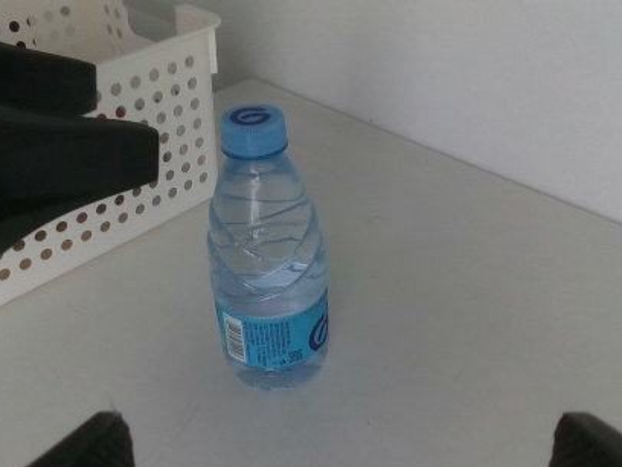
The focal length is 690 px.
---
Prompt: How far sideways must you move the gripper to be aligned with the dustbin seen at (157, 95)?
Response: 11.2 centimeters left

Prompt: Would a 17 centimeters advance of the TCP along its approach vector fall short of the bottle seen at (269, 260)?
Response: yes

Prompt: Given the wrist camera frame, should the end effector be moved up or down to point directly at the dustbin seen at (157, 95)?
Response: up

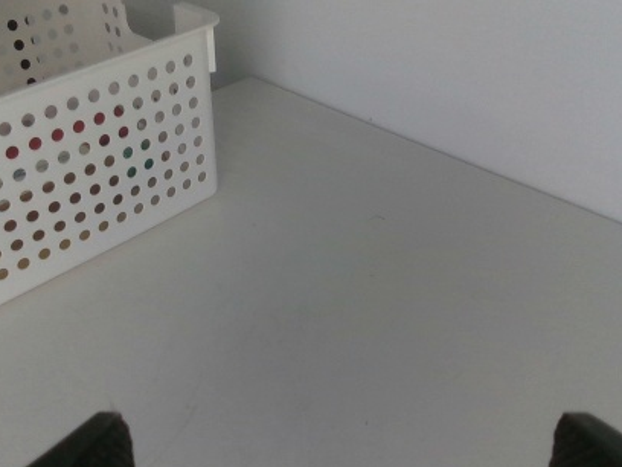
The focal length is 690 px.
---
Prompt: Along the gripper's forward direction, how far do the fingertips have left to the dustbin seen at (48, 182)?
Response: approximately 34.9 centimeters

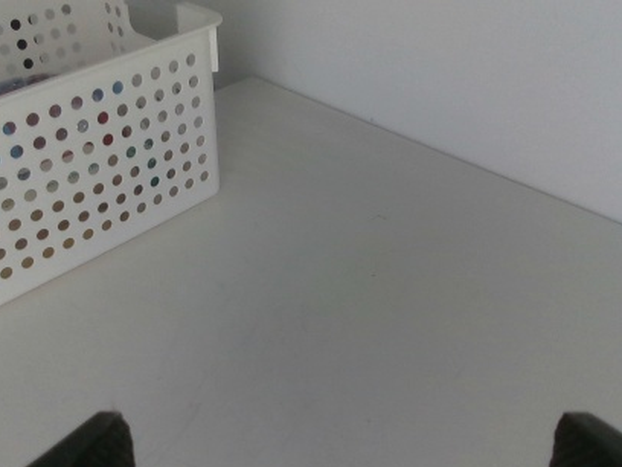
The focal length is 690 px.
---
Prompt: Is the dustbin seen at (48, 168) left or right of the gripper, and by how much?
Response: 17.5 centimeters left

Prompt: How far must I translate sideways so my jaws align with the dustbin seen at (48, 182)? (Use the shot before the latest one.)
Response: 17.8 centimeters left

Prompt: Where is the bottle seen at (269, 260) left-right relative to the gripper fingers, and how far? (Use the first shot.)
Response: 2.5 centimeters left

